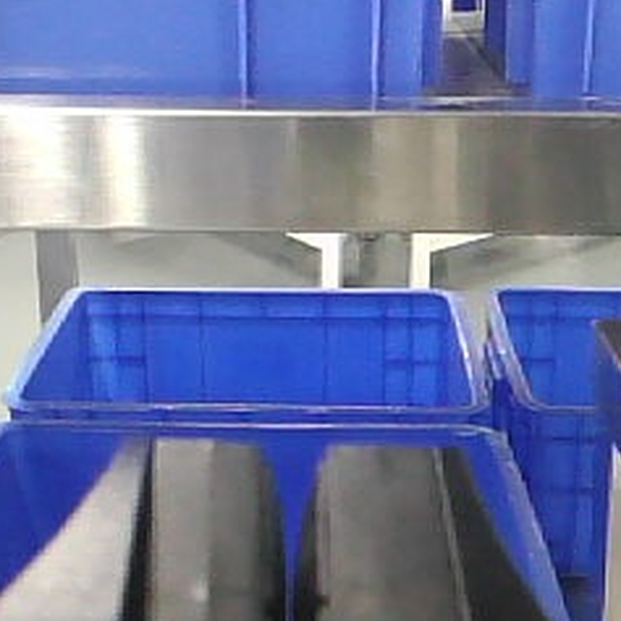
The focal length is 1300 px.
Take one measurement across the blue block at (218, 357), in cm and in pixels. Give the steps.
Physical size ≈ 41.9 cm
Opposite edges: (27, 357), (478, 357)
Size in pixels = 478 − 27 = 451 px
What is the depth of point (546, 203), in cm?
60.1
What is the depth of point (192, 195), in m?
0.607
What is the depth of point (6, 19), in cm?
64.1
